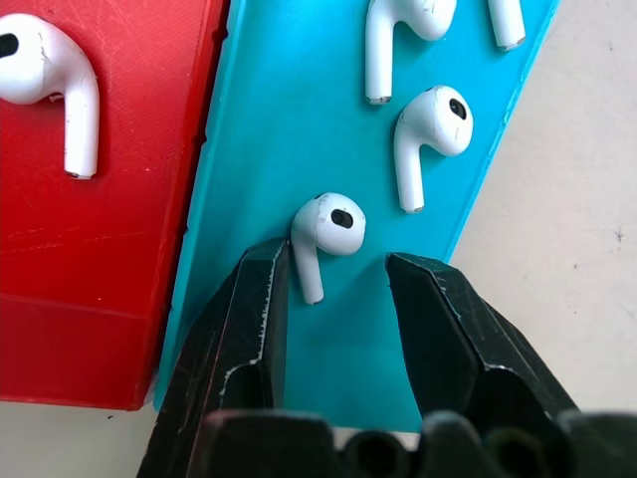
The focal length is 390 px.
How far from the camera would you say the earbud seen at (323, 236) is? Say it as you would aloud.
nine centimetres

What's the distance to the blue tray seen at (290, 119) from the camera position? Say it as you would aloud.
nine centimetres

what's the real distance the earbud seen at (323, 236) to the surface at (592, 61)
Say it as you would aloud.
nine centimetres

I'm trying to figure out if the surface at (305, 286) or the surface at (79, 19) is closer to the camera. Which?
the surface at (79, 19)

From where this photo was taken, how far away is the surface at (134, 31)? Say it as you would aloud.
seven centimetres

